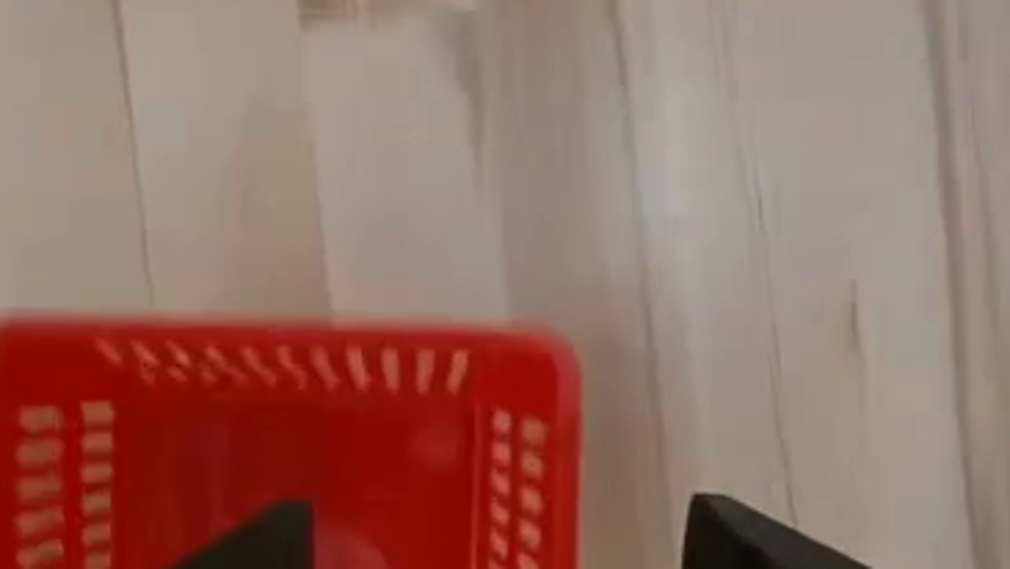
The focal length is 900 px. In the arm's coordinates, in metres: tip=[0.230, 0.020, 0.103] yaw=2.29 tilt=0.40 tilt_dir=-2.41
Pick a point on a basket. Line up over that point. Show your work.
Basket: at (395, 559)
Spot straight below the gripper: (462, 478)
Offset right in the image ≈ -0.017 m
Offset up in the image ≈ -0.020 m
Image right, in the arm's axes = (cos(yaw), sin(yaw)) = (cos(2.29), sin(2.29)) = (-0.659, 0.752)
Image up, in the arm's axes = (-sin(yaw), cos(yaw)) = (-0.752, -0.659)
Move = offset right × image right + offset up × image up = -0.017 × (-0.659, 0.752) + (-0.020) × (-0.752, -0.659) = (0.026, 0.000) m
Target = tip + move = (0.230, 0.020) + (0.026, 0.000) = (0.256, 0.020) m
Distance to move = √(0.026² + 0.000²) = 0.026 m
Lined up before the move (within 0.02 m)? 0.026 ≥ 0.02, so no
